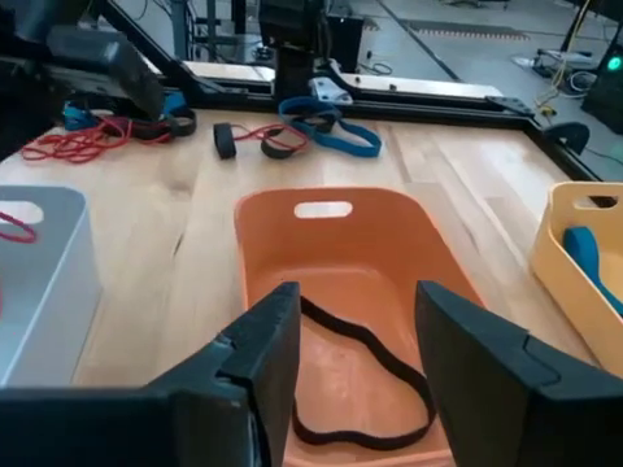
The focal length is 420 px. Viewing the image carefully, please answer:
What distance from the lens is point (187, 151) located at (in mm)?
504

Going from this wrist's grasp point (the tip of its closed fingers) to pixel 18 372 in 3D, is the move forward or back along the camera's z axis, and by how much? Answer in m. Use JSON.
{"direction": "forward", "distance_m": 0.081}

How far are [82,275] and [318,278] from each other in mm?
177

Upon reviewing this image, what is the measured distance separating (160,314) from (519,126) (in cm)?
59.9

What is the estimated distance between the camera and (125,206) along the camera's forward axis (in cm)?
41.1

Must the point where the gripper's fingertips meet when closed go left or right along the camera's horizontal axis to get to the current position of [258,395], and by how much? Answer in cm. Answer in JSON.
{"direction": "left", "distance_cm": 1.9}

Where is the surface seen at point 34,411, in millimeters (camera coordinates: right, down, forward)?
(-23, 15, 35)

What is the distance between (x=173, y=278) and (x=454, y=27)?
4.81 meters

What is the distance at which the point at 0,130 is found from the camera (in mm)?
217

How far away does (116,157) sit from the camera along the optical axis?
477 mm

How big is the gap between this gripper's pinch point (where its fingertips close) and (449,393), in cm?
3.3

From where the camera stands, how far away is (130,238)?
1.239 feet

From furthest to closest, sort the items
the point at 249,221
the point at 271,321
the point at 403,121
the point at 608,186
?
the point at 403,121, the point at 608,186, the point at 249,221, the point at 271,321

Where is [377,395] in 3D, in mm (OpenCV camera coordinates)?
(44, 108, 281)

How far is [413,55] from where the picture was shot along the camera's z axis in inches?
140.77

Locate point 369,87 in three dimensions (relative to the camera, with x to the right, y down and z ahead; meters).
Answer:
(0.098, -0.249, 0.716)

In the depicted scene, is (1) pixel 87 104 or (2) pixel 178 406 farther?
(1) pixel 87 104

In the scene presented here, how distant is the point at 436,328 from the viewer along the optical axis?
0.09m

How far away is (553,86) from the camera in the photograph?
11.250ft

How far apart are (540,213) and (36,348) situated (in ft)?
1.61

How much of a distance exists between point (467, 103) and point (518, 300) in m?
0.42

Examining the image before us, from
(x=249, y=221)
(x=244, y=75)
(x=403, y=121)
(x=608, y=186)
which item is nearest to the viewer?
(x=249, y=221)

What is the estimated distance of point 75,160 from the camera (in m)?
0.46

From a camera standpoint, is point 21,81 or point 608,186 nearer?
point 21,81

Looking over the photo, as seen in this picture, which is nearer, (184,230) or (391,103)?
(184,230)

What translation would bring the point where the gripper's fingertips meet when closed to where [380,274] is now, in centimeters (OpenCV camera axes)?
(4.9, 1.7, 25.4)

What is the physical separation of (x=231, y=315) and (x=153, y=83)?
0.582ft
